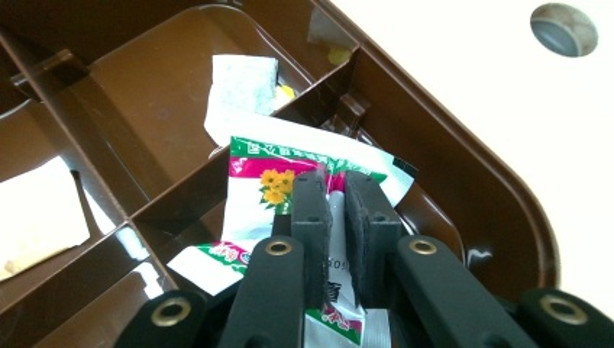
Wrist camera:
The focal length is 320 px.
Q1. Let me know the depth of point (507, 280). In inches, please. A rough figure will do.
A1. 5 in

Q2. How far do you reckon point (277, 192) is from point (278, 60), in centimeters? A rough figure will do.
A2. 13 cm

